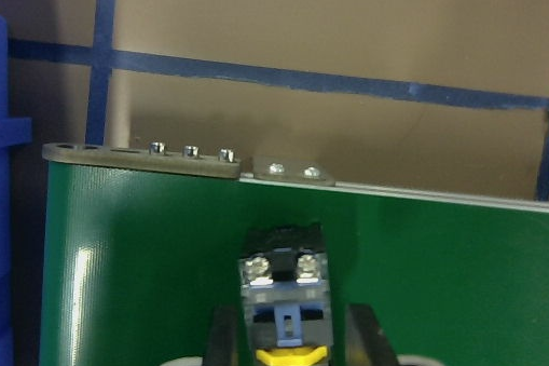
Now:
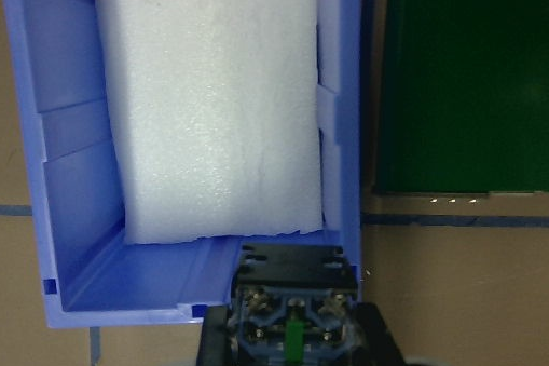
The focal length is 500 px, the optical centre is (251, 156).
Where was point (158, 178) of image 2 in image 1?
out of view
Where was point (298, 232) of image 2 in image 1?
out of view
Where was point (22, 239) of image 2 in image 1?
out of view
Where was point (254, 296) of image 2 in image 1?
moved
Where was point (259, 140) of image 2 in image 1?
out of view
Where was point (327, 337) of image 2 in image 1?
moved
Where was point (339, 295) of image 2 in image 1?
moved
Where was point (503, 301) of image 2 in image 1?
out of view
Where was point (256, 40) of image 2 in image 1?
out of view
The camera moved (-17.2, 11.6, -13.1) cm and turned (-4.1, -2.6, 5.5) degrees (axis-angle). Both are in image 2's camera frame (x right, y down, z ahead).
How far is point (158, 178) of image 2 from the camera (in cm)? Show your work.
Match in image 1: out of view, so can't triangulate
Estimated depth ≈ 41.1 cm
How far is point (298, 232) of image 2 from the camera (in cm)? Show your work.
Match in image 1: out of view, so can't triangulate
Estimated depth ≈ 41.8 cm
